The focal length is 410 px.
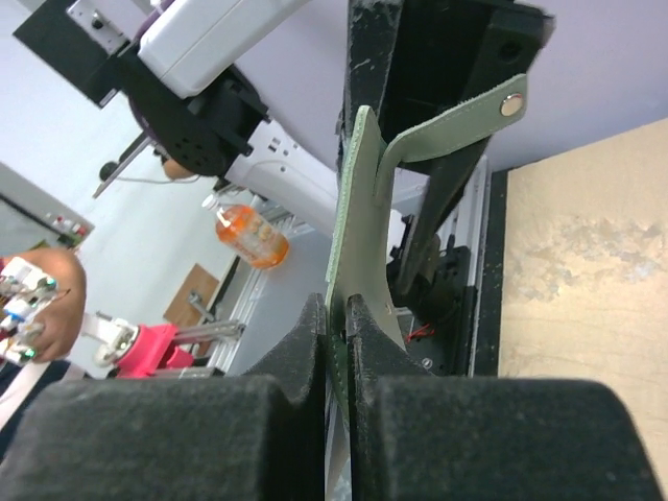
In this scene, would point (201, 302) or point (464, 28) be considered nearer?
point (464, 28)

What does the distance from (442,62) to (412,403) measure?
7.03 inches

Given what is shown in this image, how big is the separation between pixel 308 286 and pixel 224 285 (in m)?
2.364

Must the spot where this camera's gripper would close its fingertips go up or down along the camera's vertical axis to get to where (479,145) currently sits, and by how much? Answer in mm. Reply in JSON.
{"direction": "up", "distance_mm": 64}

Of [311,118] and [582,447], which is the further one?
[311,118]

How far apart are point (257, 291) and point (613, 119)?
0.731 metres

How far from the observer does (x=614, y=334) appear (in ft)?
1.330

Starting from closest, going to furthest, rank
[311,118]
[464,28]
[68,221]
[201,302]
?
[464,28] → [311,118] → [68,221] → [201,302]

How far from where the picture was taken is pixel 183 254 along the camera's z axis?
9.231 ft

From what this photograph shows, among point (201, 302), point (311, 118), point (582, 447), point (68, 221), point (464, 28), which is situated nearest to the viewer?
point (582, 447)

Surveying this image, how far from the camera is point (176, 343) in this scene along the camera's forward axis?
3.302 ft

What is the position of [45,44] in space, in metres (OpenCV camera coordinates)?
(-0.694, -0.497, 0.951)

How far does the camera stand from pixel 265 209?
1320 millimetres

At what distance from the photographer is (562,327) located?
445 mm

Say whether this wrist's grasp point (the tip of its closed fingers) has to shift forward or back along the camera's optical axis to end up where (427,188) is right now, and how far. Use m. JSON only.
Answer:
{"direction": "forward", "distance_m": 0.036}

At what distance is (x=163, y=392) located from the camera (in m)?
0.033

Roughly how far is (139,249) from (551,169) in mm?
2574

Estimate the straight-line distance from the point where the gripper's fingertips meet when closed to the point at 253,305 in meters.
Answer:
0.785

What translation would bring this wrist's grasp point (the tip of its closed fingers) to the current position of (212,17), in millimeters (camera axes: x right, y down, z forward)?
(-88, -181, 130)

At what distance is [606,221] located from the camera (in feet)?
1.596

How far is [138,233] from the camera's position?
2.617 m

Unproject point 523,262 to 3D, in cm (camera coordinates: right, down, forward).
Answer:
(23.7, 0.8, 52.9)

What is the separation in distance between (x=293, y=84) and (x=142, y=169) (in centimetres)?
235.3

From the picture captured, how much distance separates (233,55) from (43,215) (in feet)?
8.522

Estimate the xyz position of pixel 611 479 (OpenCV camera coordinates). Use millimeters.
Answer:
(19, 16, 29)

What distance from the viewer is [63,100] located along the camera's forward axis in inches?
92.10

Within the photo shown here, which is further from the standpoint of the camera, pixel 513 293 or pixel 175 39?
pixel 513 293
